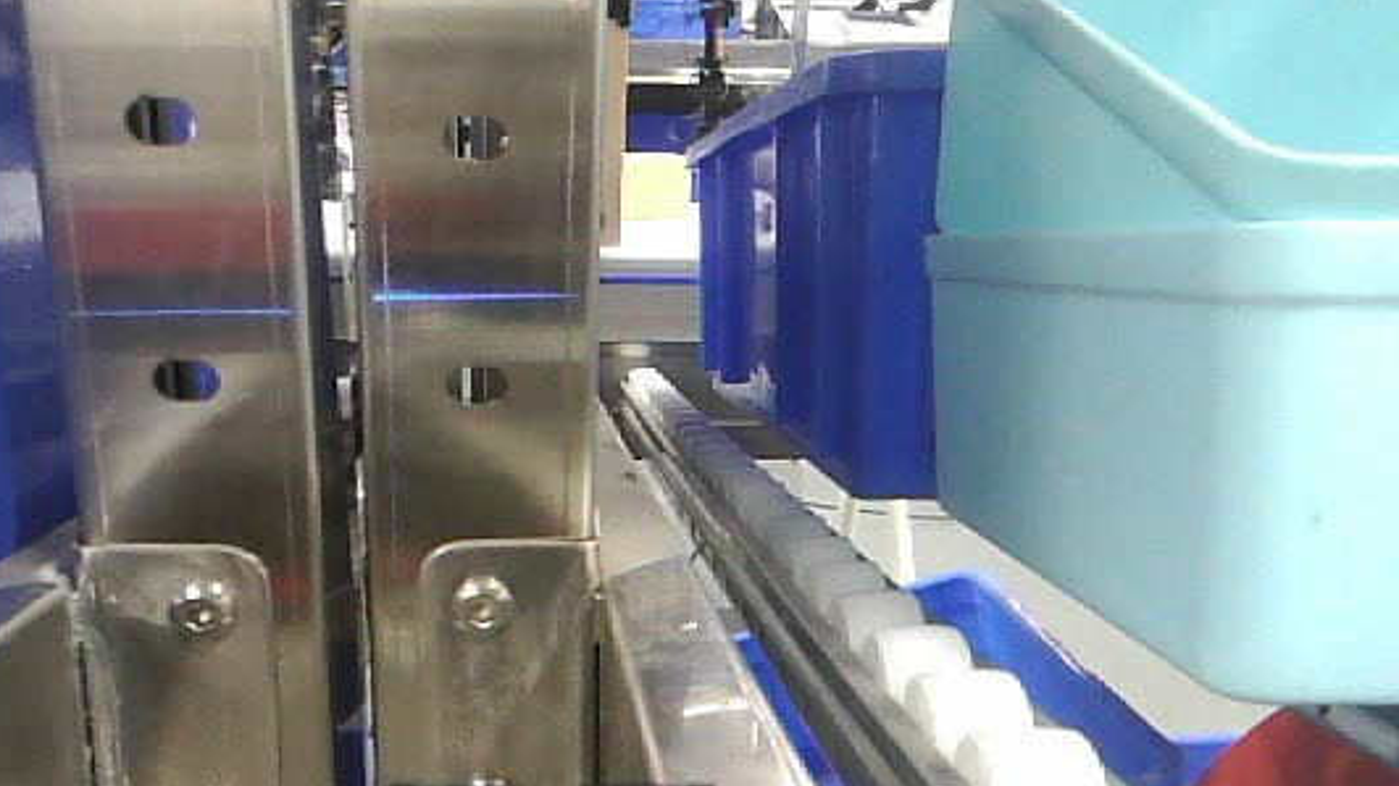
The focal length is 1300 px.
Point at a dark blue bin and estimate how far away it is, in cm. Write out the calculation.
Position in the image: (816, 177)
Endpoints: (810, 457), (817, 66)
Span in the image = √((817 - 810)² + (457 - 66)²) = 391 px
Physical span ≈ 17.7 cm
Distance = focal length × physical span / span in the image = 1300 × 17.7 / 391 = 58.8 cm
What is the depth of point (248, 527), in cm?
23.9
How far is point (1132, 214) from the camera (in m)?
0.309
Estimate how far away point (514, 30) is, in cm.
23.8
